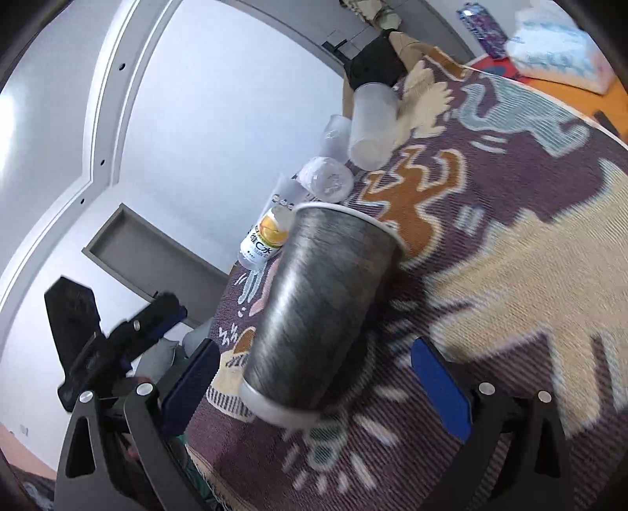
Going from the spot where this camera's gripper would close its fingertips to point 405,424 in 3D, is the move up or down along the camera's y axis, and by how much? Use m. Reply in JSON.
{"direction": "down", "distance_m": 0.050}

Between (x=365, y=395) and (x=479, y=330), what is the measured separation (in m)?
0.083

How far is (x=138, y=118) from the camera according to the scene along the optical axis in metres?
1.529

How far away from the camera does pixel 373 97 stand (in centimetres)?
32.8

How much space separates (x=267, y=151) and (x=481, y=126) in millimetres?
1904

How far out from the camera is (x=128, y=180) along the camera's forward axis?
214.4cm

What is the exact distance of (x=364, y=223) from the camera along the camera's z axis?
132 millimetres

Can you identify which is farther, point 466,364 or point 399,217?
point 399,217

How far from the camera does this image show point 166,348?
1740 mm

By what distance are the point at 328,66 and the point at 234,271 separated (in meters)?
1.537

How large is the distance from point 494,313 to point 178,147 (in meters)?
2.488

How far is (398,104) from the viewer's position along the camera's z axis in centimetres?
34.8

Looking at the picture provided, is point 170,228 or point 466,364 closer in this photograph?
point 466,364

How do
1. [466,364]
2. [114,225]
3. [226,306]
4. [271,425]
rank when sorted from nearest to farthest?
[466,364] < [271,425] < [226,306] < [114,225]

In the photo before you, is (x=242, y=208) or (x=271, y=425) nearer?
(x=271, y=425)

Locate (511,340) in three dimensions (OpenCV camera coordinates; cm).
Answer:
(9.8, 3.5, 8.6)

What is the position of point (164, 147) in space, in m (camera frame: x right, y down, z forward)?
(-1.463, -1.199, 1.807)

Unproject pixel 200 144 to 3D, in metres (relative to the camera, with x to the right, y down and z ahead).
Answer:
(-1.018, -1.126, 1.780)

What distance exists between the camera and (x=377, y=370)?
0.146 metres

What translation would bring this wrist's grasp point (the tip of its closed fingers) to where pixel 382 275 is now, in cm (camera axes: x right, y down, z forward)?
(4.1, -3.3, 1.3)

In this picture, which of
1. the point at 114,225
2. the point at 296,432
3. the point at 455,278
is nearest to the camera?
the point at 455,278

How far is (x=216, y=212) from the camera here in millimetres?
2384

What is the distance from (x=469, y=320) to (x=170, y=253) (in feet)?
9.641

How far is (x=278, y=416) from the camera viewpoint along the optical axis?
12.7 centimetres

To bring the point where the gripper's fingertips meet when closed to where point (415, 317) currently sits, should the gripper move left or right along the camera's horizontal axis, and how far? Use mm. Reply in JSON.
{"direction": "right", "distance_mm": 65}

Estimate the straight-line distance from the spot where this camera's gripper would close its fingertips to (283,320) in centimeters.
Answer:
2.1

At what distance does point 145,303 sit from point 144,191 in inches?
52.62
